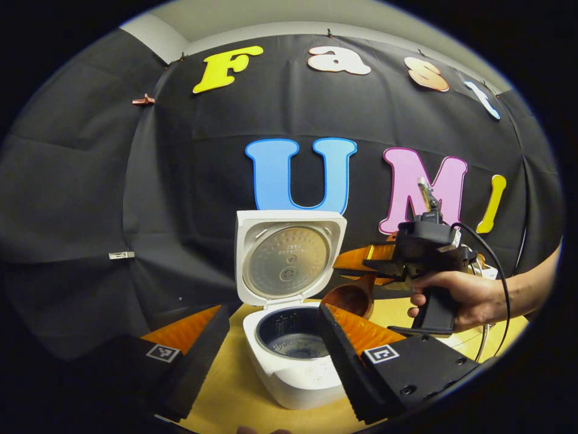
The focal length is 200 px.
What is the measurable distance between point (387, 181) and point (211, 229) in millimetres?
603

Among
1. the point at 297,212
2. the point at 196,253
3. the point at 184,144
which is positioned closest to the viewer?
the point at 297,212

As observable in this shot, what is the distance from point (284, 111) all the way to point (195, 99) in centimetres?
35.3

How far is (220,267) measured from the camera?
2.267 ft

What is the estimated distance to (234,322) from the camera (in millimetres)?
534

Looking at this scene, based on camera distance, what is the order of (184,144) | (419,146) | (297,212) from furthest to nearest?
(184,144) > (419,146) > (297,212)

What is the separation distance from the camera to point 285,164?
54.9 centimetres

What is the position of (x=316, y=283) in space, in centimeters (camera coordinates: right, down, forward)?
(7.2, 18.7, 45.2)

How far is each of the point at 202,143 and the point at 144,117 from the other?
0.356 metres

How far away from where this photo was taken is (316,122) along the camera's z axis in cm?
51.7

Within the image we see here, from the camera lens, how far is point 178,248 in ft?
2.129

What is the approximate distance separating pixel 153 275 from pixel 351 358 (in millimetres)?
782

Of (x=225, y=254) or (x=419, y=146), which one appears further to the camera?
(x=225, y=254)

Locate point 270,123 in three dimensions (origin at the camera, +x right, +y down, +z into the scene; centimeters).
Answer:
(-5.3, -33.0, 53.3)

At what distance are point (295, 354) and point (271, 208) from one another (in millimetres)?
462

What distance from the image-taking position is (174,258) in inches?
25.05

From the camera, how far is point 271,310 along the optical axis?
0.406m

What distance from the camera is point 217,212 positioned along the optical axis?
61.6 centimetres

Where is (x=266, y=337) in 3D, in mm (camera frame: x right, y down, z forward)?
(-45, 304, 353)

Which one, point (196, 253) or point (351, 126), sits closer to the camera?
point (351, 126)

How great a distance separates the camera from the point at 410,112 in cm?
45.9

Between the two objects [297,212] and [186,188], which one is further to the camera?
[186,188]

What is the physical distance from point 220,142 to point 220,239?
0.377 meters
